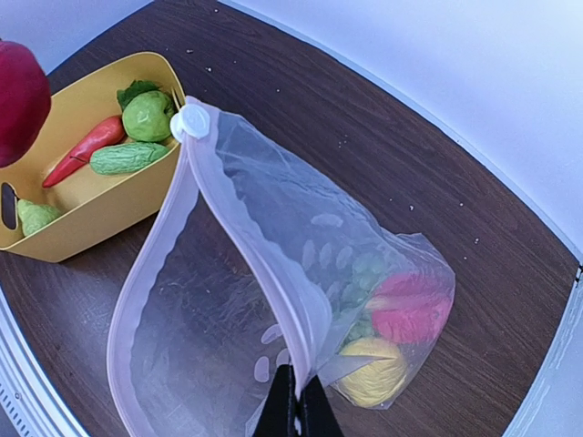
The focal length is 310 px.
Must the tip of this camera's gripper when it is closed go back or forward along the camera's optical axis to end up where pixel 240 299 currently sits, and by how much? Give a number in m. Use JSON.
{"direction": "forward", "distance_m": 0.162}

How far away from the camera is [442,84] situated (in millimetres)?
425

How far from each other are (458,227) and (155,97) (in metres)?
0.465

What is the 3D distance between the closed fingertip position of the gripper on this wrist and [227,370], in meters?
0.169

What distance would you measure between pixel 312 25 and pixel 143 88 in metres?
0.336

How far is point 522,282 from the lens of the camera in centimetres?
37.4

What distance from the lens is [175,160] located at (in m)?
0.309

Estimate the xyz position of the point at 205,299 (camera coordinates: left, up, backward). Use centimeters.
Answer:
(7.8, -7.2, -25.2)

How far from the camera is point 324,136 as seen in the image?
446 mm

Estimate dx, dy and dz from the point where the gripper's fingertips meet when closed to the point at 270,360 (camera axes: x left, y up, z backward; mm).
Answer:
(23, -65, -147)

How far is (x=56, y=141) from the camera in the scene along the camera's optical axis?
38.4cm

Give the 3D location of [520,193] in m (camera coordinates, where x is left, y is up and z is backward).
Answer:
(-0.385, 0.040, -0.433)

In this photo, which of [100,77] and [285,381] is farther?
[100,77]

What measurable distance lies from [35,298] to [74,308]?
82 millimetres

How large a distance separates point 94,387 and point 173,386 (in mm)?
195

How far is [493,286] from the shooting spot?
372mm

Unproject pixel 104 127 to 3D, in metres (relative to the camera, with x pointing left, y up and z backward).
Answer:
(0.293, 0.137, -0.396)

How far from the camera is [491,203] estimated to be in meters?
0.419

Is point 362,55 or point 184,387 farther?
point 362,55

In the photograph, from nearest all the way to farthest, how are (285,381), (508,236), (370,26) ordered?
(285,381) → (508,236) → (370,26)

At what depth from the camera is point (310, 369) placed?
0.262 feet

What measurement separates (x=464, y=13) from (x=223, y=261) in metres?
0.432

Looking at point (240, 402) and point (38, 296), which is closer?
point (240, 402)

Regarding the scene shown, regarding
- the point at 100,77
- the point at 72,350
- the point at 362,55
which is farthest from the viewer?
the point at 362,55

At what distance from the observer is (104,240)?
0.375 metres

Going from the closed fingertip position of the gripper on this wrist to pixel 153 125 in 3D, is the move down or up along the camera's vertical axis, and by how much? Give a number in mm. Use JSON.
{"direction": "up", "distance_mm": 179}

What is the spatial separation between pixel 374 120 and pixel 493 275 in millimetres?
298
